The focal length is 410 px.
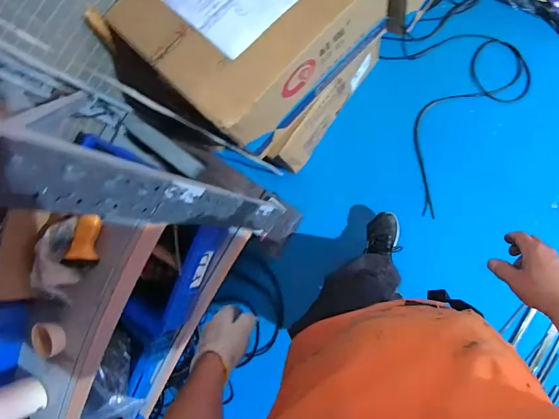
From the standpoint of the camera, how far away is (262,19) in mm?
815

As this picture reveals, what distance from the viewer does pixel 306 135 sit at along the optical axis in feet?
3.845

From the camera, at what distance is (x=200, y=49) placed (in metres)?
0.844

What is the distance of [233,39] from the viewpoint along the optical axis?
2.713ft

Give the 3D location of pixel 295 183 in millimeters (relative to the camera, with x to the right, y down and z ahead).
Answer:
(51, -81, 1316)

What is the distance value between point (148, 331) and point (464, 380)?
0.847 meters

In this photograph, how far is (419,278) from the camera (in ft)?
4.044

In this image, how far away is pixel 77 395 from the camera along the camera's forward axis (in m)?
0.670

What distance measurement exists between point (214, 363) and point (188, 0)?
79.2cm

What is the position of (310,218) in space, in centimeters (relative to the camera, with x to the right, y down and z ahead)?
(9.9, 2.7, 131.7)

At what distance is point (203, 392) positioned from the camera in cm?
47.6

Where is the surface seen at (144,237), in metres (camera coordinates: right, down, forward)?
(-0.224, 0.044, 0.645)

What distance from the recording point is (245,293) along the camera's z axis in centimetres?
128.1

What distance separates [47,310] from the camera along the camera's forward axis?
63.6 centimetres
